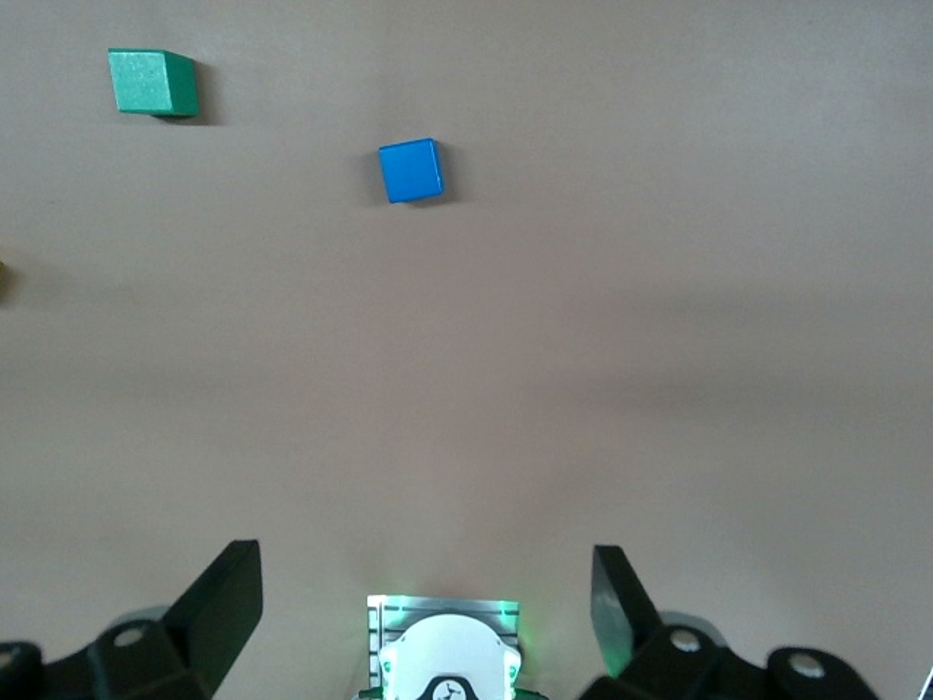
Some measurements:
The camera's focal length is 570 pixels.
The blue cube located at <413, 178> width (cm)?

5.0 cm

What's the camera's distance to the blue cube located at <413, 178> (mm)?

510 mm

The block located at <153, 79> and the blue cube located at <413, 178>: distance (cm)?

23.4 cm

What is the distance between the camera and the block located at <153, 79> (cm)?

47.7 cm

